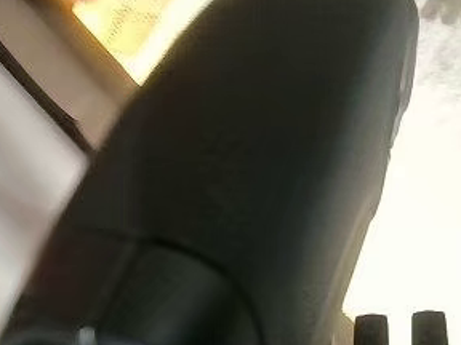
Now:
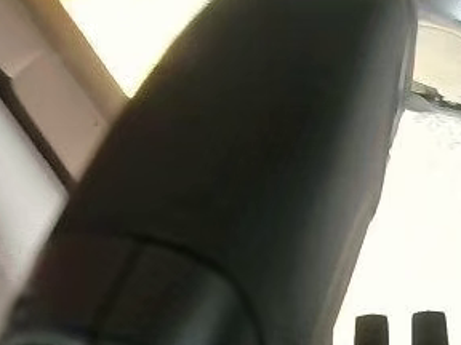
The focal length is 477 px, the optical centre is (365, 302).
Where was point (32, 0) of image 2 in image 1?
[89, 59]
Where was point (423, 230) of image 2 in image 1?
[444, 186]
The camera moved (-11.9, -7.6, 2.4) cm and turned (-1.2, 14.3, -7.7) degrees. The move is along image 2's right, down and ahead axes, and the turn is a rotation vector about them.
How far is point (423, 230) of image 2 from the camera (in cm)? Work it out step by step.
Same point in image 1: (444, 186)
Lens distortion: small
Without the rotation = (444, 186) rotated by (1.2, -14.3, 7.7) degrees = (340, 181)
Shift in x = 340 - 423 = -83 px
Pixels from centre = 340 - 365 = -25 px
Depth = (focal length * move right - pixels from centre * move ahead) / shift = (477 * (-11.9) - (-25) * 2.4) / (-83) = (-5676.3 - (-60)) / (-83) = -5616.3 / (-83) = 67.7 cm
